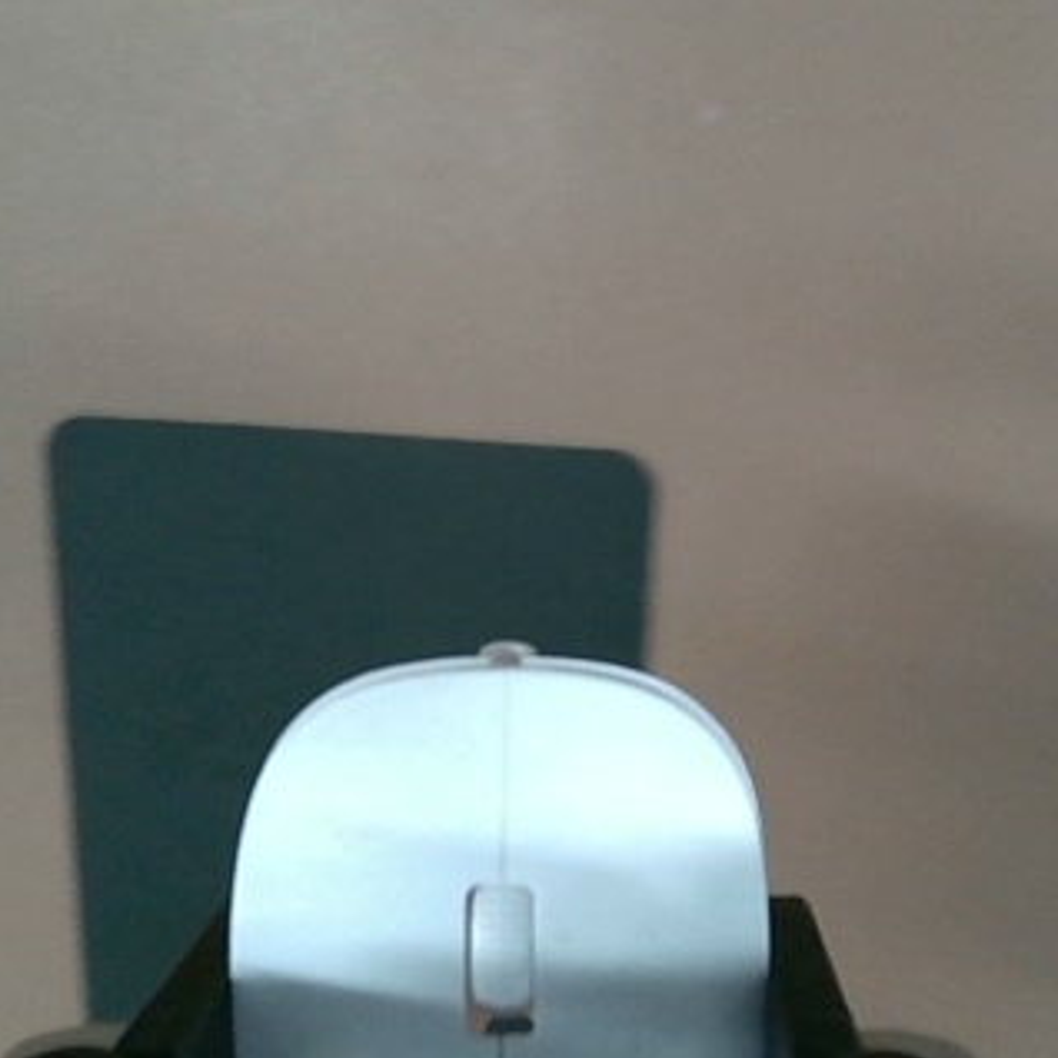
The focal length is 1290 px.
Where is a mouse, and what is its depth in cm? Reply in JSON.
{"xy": [497, 913], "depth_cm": 12.6}
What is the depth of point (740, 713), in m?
0.33
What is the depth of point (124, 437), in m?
0.34
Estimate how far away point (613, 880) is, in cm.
12.6
